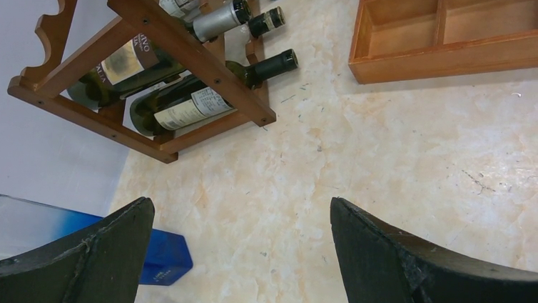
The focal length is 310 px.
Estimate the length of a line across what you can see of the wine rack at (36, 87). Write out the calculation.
Real size: about 34.6 cm
Opposite edges: (37, 24), (264, 125)
Size in pixels = sqrt((264 - 37)^2 + (125 - 24)^2) = 248 px
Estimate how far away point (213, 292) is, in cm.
42.6
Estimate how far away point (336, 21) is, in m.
0.458
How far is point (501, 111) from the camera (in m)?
0.302
